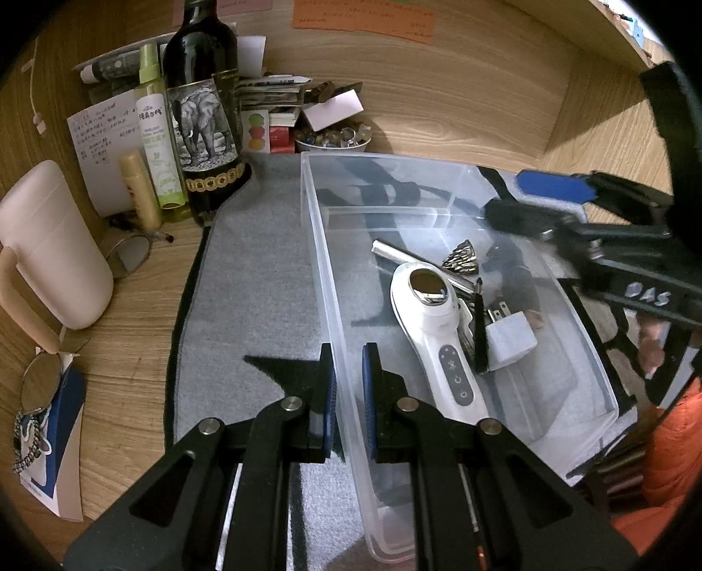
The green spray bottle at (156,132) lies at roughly 7 in from the camera.
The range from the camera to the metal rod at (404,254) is 9 in.
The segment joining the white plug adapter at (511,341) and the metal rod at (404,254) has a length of 5 in.
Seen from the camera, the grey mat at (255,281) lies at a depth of 8 in.
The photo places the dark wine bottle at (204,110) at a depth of 6 in.
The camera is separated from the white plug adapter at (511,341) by 6 in.
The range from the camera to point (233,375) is 6 in.
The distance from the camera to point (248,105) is 9 in.
